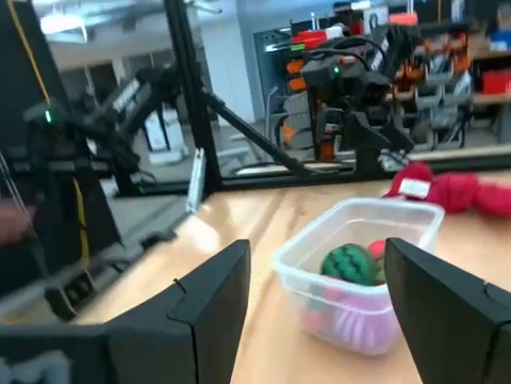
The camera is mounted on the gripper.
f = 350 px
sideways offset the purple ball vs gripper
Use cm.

Right by 6 centimeters.

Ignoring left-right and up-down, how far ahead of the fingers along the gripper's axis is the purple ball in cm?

13 centimeters.

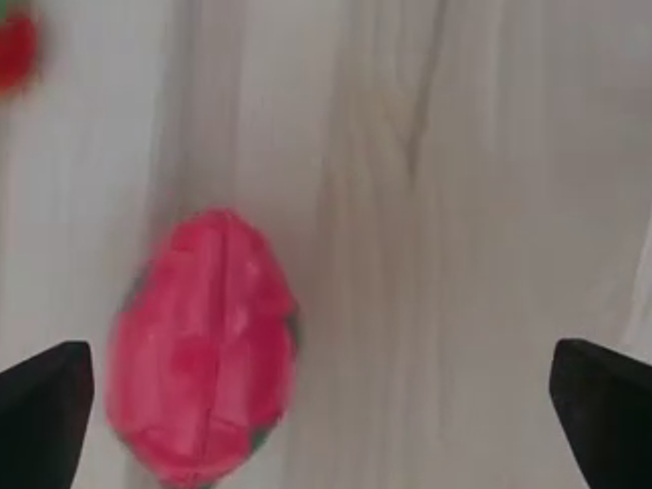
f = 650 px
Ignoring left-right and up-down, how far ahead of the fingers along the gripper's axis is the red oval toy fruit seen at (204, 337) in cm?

4 centimeters.

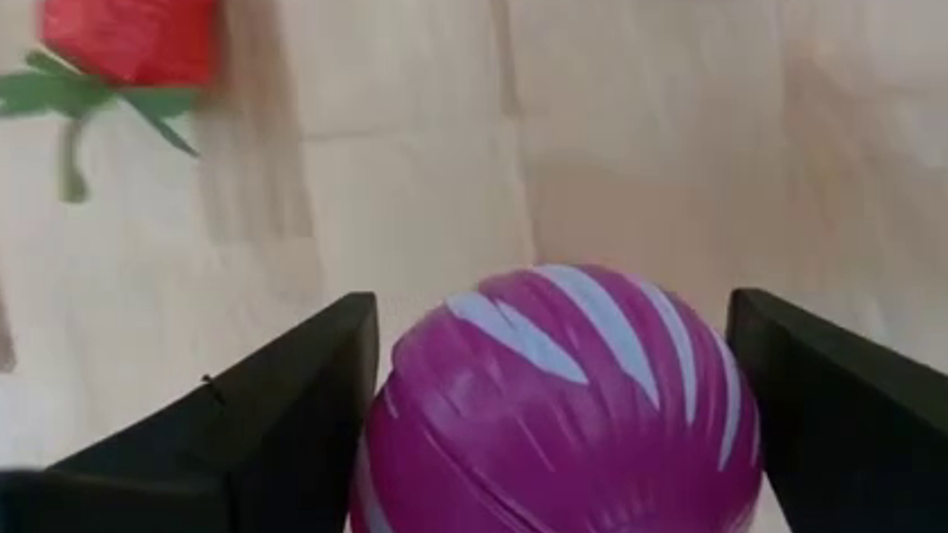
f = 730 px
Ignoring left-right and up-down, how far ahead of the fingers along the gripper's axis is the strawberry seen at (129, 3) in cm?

4 centimeters.

